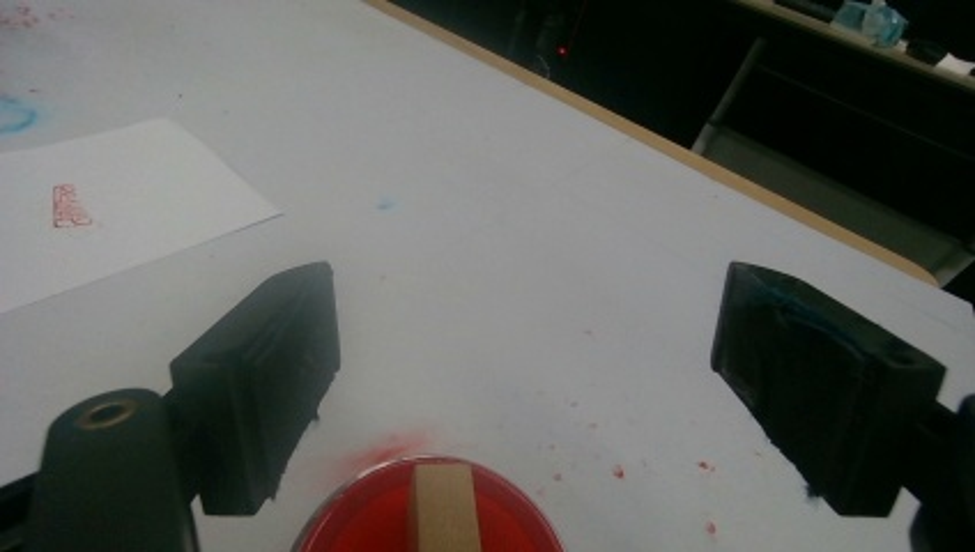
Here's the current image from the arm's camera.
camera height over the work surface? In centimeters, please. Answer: 16.1 cm
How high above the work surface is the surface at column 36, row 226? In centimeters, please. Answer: 0.0 cm
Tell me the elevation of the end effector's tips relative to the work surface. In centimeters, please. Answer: 8.7 cm
